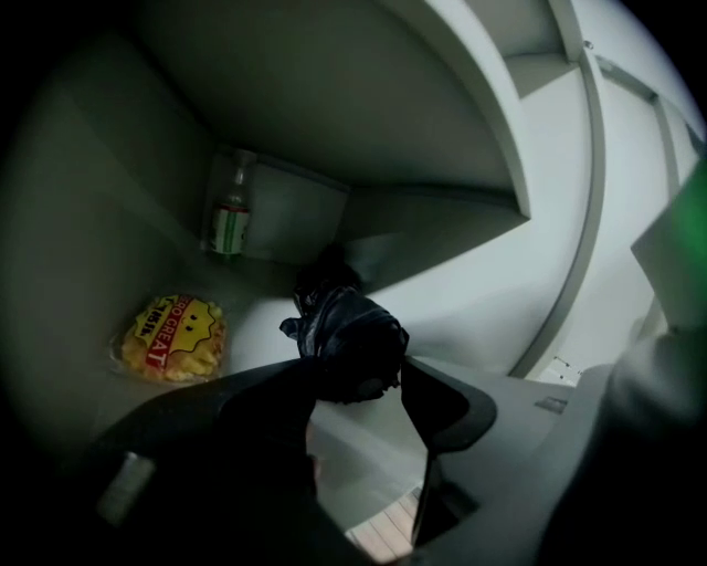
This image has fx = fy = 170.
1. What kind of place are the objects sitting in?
A pale shelf compartment
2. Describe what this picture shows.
A wrist camera looks into a pale shelf compartment containing a clear bottle with a green, white and red label and a yellow snack package, with a dark, crinkled item at the gripper's jaws.
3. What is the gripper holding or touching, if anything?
A dark, crinkled bundle
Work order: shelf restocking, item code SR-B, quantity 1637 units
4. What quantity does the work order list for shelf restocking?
The work order lists 1637 units.
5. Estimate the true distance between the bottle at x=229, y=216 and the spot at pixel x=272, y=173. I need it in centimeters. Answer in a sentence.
Between the bottle at x=229, y=216 and the spot at pixel x=272, y=173, the distance is 12.1 cm.
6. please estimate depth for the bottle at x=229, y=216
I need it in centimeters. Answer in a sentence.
Relative to the camera, the bottle at x=229, y=216 sits at a depth of 22.0 cm.
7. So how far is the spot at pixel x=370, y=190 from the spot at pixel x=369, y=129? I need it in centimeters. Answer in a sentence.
The actual distance between the spot at pixel x=370, y=190 and the spot at pixel x=369, y=129 is close to 19.9 cm.
